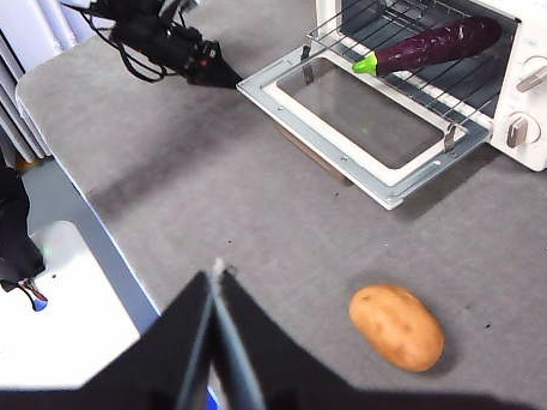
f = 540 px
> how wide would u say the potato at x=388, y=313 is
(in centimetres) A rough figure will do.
6 cm
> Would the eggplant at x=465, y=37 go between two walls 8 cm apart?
yes
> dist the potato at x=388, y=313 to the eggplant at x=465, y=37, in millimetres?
337 mm
